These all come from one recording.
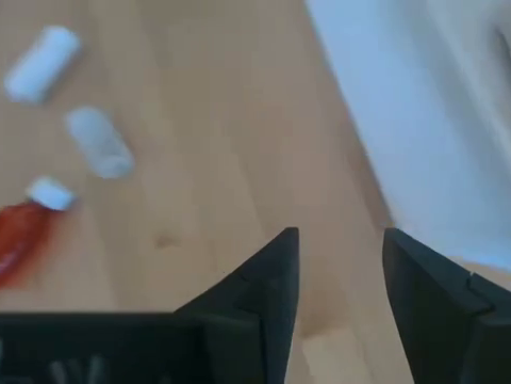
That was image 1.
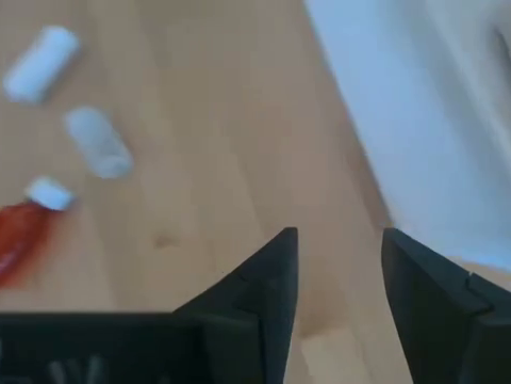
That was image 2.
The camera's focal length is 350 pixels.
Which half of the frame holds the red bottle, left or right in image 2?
left
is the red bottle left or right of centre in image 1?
left
